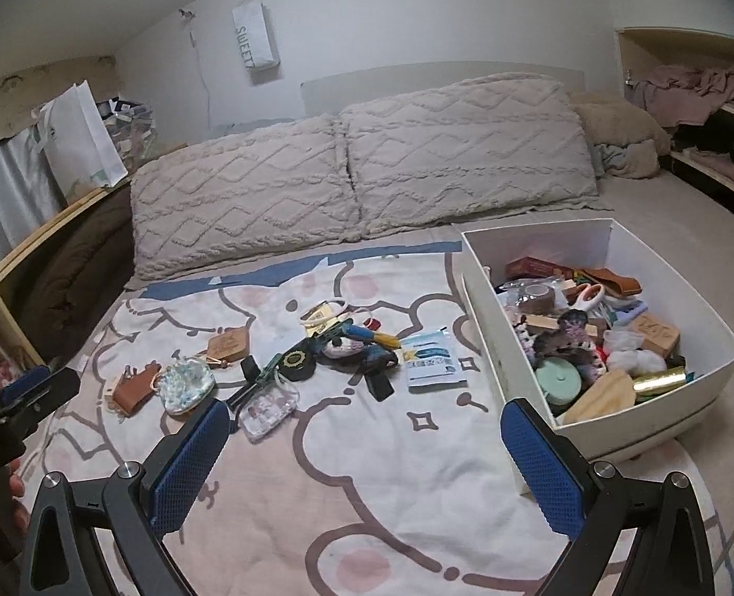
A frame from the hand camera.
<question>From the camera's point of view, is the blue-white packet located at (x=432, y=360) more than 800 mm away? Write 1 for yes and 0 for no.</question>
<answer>0</answer>
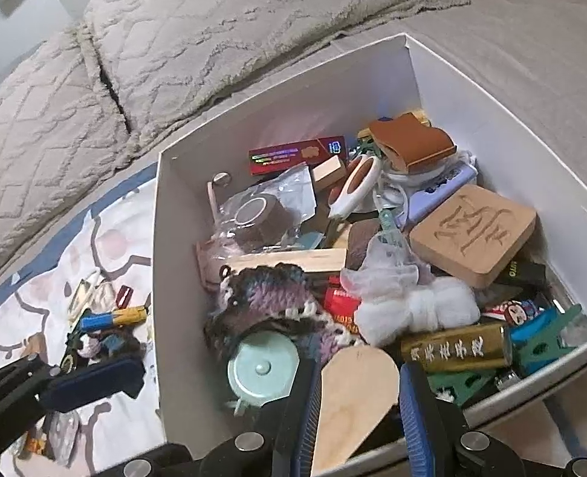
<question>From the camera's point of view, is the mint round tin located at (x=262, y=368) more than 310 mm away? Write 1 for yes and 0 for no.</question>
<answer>0</answer>
